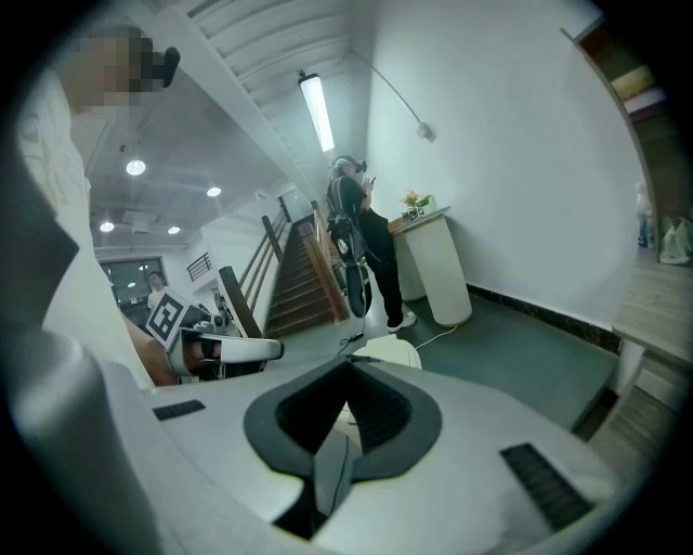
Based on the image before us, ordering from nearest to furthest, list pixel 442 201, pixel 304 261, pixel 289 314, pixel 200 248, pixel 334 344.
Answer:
pixel 442 201, pixel 334 344, pixel 289 314, pixel 304 261, pixel 200 248

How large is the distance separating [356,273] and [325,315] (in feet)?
3.88

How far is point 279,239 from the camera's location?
4.87 meters

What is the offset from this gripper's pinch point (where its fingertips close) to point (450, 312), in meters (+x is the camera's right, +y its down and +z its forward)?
(0.757, 0.223, 0.913)

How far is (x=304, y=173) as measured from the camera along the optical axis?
2990 millimetres

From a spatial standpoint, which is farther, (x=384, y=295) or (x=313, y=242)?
(x=313, y=242)

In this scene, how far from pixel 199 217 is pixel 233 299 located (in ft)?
15.85

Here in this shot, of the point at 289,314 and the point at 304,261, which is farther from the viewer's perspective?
the point at 304,261

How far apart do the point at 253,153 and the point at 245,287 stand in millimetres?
4128

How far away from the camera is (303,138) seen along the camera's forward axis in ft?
6.77

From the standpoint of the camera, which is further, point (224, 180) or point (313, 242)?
point (224, 180)

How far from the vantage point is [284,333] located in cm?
239.8

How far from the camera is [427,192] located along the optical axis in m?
1.38

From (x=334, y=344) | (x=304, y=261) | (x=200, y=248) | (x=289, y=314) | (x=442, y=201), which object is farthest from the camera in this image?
(x=200, y=248)

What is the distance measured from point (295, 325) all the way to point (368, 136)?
10.106 ft

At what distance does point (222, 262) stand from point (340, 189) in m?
2.35

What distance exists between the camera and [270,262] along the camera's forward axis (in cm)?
378.3

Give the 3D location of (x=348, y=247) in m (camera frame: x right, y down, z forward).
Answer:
(0.024, -0.209, 1.288)

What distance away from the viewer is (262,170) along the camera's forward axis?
187.88 inches

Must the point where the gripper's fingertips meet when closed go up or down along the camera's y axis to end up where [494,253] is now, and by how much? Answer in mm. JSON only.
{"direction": "up", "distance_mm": 193}

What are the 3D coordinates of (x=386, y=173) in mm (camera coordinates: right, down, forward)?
(592, -1445, 2105)

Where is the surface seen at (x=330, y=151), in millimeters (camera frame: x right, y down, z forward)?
(-226, -1939, 2216)

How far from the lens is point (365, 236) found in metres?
1.16

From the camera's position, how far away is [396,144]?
1.45 meters

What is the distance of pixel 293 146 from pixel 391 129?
1.61 meters

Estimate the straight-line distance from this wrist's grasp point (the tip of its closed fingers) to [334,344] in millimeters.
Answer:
1649

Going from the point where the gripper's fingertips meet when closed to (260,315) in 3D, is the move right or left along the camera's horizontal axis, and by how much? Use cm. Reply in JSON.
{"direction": "left", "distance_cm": 149.5}
